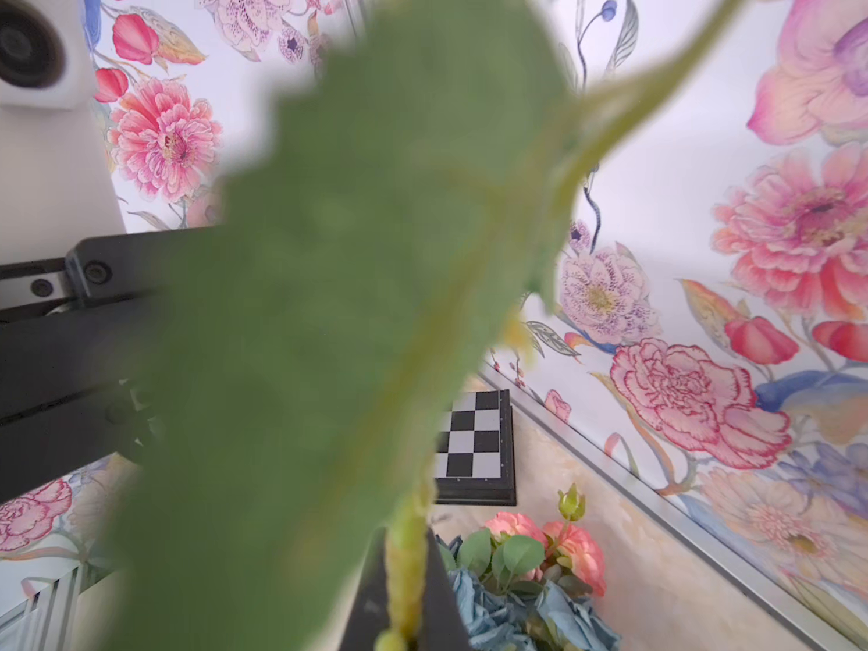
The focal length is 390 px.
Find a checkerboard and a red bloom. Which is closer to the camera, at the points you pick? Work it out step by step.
Checkerboard: pixel (476, 478), depth: about 50.9 cm
Red bloom: pixel (758, 340), depth: about 29.2 cm
Depths: 29.2 < 50.9
Answer: red bloom
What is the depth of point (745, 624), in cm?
36.0
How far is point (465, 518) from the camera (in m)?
0.51
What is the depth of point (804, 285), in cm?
25.1
